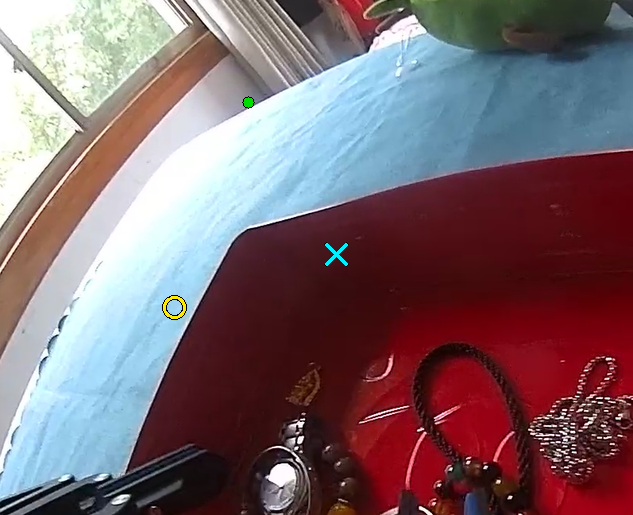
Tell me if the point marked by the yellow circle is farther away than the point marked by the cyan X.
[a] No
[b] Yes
b
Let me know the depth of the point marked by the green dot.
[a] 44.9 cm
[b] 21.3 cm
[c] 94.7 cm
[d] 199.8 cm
d
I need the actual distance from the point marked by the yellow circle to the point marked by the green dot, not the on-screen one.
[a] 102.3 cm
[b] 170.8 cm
b
